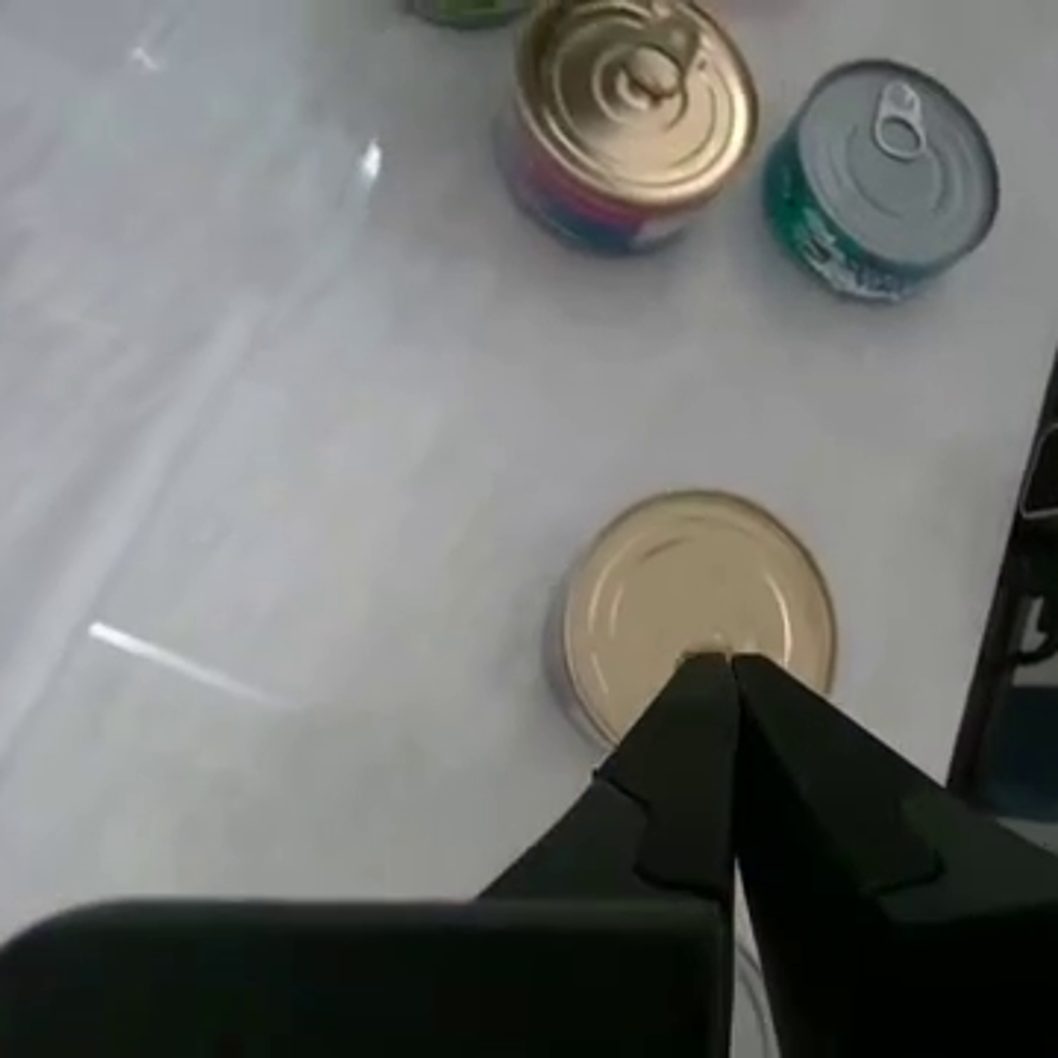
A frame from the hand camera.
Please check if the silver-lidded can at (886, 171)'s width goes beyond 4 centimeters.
Yep.
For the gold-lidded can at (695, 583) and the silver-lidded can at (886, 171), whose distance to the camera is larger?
The silver-lidded can.
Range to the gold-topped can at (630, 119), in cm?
32 centimeters.
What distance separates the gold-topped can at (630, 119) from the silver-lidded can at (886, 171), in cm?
11 centimeters.
